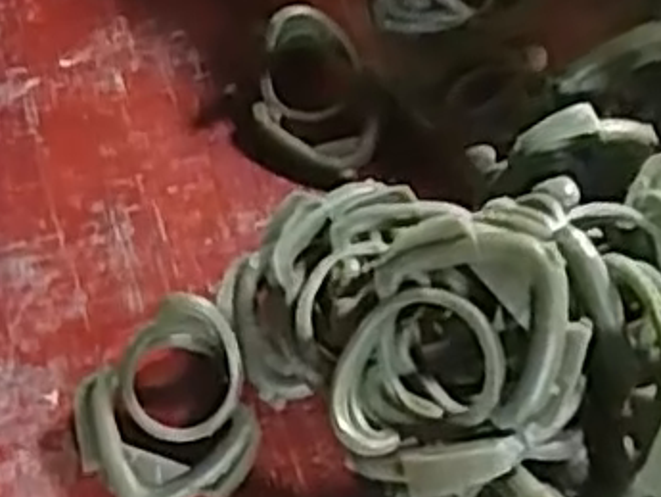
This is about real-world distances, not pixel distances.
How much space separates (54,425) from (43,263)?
1.50 inches

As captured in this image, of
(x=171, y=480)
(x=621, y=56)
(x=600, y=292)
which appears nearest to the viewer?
(x=600, y=292)

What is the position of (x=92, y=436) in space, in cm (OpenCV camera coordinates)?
(-4.5, 3.6, 21.2)

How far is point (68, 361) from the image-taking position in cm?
22.7

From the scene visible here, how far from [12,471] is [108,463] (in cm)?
2.0

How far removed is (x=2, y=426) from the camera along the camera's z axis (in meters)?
0.219

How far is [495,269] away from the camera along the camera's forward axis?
0.175 metres

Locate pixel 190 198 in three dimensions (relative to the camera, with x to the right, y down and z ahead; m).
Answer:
(-0.032, -0.011, 0.249)

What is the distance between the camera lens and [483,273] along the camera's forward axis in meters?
0.176

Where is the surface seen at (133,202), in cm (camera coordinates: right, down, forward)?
(-4.4, -1.0, 24.8)

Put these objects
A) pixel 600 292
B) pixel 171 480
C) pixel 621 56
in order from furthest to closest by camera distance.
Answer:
1. pixel 621 56
2. pixel 171 480
3. pixel 600 292

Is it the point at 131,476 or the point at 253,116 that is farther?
the point at 253,116

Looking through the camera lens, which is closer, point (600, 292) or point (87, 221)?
point (600, 292)

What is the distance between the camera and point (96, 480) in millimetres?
212

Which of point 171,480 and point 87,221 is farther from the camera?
point 87,221

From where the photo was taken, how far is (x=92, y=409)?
8.37 inches

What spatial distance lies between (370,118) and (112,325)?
0.075 meters

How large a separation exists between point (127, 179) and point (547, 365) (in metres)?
0.115

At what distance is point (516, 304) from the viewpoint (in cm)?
17.6

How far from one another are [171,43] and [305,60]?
0.131 ft

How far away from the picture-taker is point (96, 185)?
250 mm

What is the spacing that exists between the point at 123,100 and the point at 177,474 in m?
0.096

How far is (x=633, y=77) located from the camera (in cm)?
24.5
